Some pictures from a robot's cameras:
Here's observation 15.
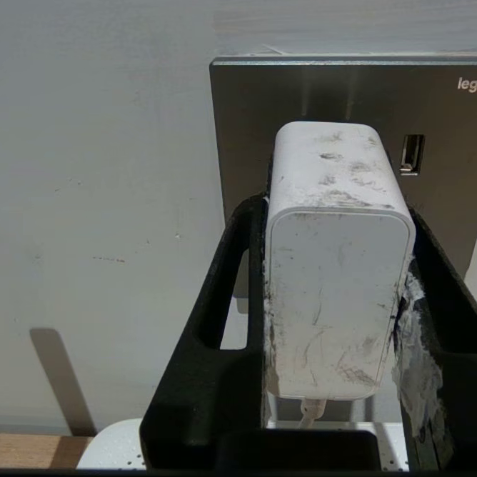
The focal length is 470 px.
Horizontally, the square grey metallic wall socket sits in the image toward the right.
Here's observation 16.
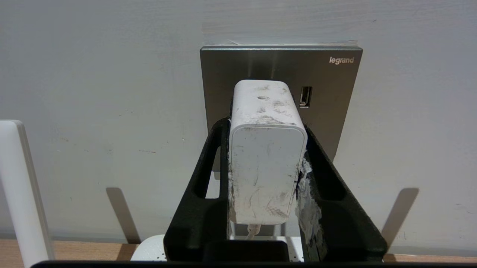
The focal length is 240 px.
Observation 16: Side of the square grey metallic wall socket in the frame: right.
